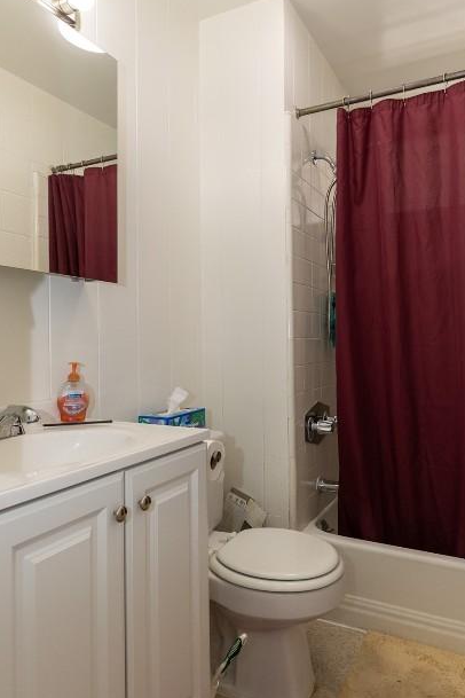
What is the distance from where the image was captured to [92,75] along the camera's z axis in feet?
5.03

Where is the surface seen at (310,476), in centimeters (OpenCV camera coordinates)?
(35, 57, 217)

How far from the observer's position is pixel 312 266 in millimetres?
2241

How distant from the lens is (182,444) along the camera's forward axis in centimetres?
116

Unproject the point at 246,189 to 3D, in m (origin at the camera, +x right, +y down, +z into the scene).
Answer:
(0.06, -0.66, 2.08)

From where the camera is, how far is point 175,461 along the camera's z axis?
113 centimetres

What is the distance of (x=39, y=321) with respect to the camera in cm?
137

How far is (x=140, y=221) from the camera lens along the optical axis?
1.76 meters

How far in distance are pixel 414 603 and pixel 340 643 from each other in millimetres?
314

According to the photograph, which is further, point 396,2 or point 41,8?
point 396,2

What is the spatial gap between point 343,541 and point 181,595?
3.41ft

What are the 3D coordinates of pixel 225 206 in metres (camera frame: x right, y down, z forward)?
(-0.03, -0.60, 2.12)

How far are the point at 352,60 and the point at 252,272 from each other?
1.31 m

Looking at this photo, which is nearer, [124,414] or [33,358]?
[33,358]

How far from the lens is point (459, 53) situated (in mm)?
2424

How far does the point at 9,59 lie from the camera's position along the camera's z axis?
130 cm

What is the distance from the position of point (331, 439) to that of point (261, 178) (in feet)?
4.26

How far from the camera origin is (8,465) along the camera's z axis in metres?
1.04

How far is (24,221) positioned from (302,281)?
117cm

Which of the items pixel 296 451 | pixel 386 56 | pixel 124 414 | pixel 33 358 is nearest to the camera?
pixel 33 358

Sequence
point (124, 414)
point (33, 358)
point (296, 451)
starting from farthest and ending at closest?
point (296, 451) → point (124, 414) → point (33, 358)

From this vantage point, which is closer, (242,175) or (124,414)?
(124,414)

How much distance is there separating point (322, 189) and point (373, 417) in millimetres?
1120
